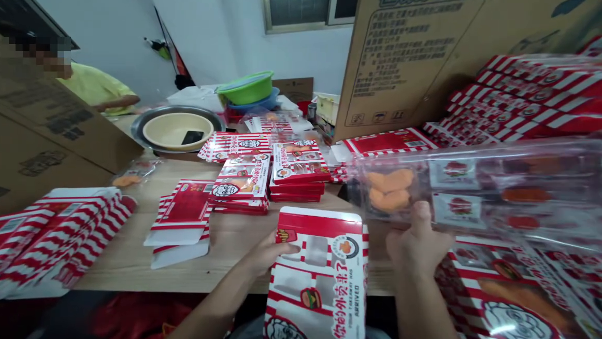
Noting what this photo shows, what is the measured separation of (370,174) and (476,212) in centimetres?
12.1

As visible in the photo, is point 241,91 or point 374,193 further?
point 241,91

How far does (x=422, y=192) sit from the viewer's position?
0.848 feet

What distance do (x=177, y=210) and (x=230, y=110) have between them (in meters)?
0.781

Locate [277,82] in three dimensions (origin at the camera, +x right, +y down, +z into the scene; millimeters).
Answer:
(-261, -1240, 1760)

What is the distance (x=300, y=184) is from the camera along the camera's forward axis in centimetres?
37.8

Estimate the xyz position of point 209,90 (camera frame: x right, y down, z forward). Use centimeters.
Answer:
(-51.0, -58.2, 86.2)

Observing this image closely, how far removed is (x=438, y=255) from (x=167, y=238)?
49.6 cm

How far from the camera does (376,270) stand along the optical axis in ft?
1.070

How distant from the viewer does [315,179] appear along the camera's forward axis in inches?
14.75

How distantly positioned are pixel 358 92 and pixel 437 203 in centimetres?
36.4

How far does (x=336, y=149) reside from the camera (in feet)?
1.715

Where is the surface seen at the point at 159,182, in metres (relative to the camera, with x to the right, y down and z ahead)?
(-0.532, 0.063, 0.552)

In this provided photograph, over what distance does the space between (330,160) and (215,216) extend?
398 mm

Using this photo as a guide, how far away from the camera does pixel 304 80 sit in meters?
1.741

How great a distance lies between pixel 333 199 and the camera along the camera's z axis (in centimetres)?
46.5

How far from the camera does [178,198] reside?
0.416 metres

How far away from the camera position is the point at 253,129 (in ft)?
2.396

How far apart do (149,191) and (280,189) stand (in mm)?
515

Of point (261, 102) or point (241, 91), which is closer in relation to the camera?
point (241, 91)

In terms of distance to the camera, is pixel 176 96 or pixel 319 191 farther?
pixel 176 96

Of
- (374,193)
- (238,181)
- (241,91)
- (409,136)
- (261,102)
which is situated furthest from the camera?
(261,102)

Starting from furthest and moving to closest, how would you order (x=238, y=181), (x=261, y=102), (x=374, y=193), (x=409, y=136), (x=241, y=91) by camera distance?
1. (x=261, y=102)
2. (x=241, y=91)
3. (x=409, y=136)
4. (x=238, y=181)
5. (x=374, y=193)
